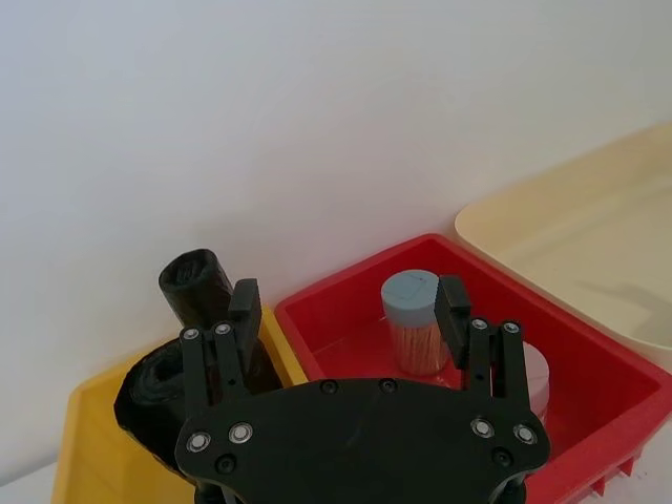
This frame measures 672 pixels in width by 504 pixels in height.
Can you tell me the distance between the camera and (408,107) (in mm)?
376

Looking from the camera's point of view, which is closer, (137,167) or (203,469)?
(203,469)

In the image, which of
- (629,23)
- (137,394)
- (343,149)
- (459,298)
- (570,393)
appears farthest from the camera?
(629,23)

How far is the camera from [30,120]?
0.268m

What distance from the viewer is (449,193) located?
433 mm

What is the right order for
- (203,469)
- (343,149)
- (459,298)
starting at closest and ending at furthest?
(203,469)
(459,298)
(343,149)

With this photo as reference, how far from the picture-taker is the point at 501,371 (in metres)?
0.140

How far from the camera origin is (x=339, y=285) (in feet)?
1.314

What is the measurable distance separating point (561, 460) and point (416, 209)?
26.2 centimetres

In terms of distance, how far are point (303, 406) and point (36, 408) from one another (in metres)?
0.376

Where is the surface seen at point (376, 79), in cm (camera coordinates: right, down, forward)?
(3.6, -14.9, 35.3)

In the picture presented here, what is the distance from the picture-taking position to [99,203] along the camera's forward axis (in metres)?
0.311

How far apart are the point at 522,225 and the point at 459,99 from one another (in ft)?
0.575

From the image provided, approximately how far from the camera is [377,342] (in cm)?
41.1

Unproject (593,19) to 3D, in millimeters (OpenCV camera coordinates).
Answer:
(258, -233, 408)

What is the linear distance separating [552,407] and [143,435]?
0.285 metres

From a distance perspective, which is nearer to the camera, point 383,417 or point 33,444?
point 383,417

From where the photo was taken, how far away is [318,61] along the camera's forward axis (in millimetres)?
328

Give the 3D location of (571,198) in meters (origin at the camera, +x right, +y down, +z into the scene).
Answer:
(0.288, -0.066, 0.499)

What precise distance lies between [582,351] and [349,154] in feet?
0.782

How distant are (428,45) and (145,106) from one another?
0.785 feet

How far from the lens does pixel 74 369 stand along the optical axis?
36.3 cm
